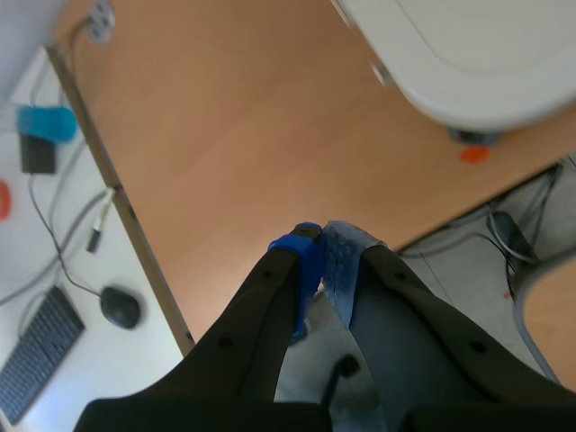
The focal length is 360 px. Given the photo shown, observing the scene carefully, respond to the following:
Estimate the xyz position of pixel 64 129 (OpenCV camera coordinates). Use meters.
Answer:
(-0.424, -0.178, 0.657)

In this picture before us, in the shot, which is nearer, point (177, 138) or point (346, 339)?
point (177, 138)

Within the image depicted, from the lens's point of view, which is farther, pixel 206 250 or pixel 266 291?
pixel 206 250

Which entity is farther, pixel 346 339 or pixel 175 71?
pixel 346 339

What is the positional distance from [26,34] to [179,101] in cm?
40.0

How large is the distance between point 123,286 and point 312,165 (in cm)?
42.0

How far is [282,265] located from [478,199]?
1.134 ft

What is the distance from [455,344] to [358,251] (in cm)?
4.4

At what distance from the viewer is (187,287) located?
57.6cm

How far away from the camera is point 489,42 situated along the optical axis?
0.554 ft

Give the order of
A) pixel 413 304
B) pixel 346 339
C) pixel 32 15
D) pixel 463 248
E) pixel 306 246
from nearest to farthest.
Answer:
pixel 413 304
pixel 306 246
pixel 32 15
pixel 463 248
pixel 346 339

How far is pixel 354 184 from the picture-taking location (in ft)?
1.438

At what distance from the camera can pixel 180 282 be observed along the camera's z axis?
0.583 meters

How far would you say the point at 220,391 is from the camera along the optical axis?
58 millimetres

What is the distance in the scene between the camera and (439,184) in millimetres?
393

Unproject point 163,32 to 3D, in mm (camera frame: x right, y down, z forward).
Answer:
(-204, -307, 562)

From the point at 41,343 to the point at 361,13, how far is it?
0.886 metres

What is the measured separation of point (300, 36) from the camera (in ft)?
1.503

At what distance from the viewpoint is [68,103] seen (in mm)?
669

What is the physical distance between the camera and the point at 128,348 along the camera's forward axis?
2.122 ft

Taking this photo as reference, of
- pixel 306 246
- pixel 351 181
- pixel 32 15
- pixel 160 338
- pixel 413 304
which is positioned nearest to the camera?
pixel 413 304

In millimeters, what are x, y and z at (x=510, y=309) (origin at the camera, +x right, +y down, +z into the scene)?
(615, 239, 980)

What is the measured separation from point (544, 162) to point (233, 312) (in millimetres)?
385
